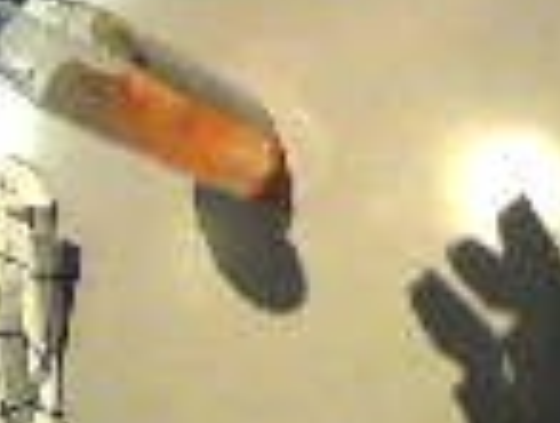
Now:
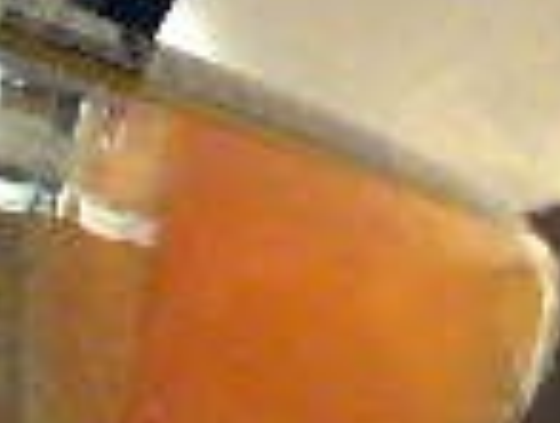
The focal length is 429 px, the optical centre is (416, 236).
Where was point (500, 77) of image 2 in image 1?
[222, 5]
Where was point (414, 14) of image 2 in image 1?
out of view
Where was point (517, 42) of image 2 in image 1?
out of view
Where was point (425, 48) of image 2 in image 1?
out of view
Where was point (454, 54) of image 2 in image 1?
out of view
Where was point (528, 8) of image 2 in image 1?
out of view
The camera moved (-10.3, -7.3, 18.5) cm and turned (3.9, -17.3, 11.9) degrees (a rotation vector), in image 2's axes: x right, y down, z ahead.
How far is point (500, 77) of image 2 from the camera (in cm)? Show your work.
In image 1: (222, 5)
Lens distortion: too large to triangulate
Estimated depth ≈ 11.9 cm
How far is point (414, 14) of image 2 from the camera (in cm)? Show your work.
In image 1: out of view, so can't triangulate
Estimated depth ≈ 14.9 cm
